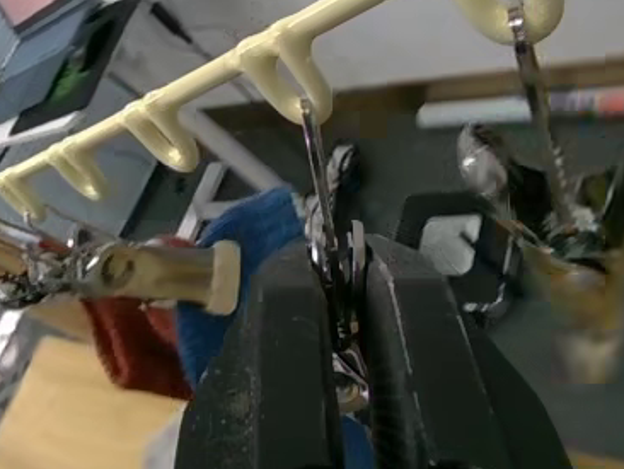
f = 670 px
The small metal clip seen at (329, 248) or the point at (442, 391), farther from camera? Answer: The small metal clip seen at (329, 248).
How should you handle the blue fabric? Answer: Pinch it gently without pulling hard
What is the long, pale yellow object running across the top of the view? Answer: A bar with loops
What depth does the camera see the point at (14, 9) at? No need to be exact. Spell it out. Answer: One thousand three hundred twenty-seven millimetres.
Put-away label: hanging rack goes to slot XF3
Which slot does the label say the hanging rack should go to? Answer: The hanging rack should go to slot XF3.
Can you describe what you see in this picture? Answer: Your dark gripper is at a metal piece hanging from a pale yellow looped bar, with blue and red fabric, other hanging metal pieces and a blurry room behind.
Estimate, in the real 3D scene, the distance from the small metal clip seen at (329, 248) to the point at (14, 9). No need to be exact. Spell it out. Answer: One thousand four hundred sixty millimetres.
